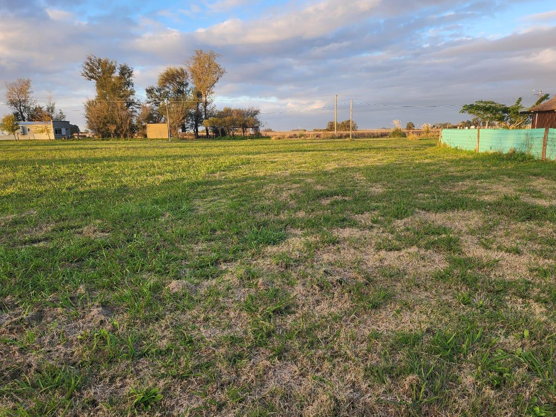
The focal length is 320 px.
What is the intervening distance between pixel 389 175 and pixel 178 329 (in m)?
7.40

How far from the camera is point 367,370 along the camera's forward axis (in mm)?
1763

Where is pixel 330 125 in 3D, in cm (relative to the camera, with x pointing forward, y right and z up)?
(5248, 854, 1358)

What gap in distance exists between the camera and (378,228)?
410 centimetres

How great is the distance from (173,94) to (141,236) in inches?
2149

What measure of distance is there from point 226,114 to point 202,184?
4290cm

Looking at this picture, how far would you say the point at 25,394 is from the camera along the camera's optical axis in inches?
65.0

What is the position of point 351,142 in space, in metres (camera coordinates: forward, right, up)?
(29.63, 6.79, 6.05)

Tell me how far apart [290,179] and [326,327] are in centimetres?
617

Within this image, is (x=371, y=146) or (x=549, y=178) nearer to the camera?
(x=549, y=178)

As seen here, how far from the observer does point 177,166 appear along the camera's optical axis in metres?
10.8

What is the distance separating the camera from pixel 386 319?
2.23 m

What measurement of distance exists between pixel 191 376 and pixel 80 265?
81.0 inches

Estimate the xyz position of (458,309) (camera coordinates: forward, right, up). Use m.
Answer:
(2.31, 1.31, -0.73)

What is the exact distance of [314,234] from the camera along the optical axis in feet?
12.9

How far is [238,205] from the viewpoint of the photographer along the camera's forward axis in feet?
17.5

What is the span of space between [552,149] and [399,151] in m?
7.16

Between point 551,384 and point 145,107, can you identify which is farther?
point 145,107

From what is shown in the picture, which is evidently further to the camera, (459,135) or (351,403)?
(459,135)

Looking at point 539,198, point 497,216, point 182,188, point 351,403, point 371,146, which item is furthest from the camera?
point 371,146

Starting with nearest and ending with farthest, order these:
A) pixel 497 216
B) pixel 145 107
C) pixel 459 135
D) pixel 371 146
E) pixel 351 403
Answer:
1. pixel 351 403
2. pixel 497 216
3. pixel 459 135
4. pixel 371 146
5. pixel 145 107

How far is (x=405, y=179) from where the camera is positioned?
7792mm

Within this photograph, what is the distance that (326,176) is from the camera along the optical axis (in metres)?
8.56
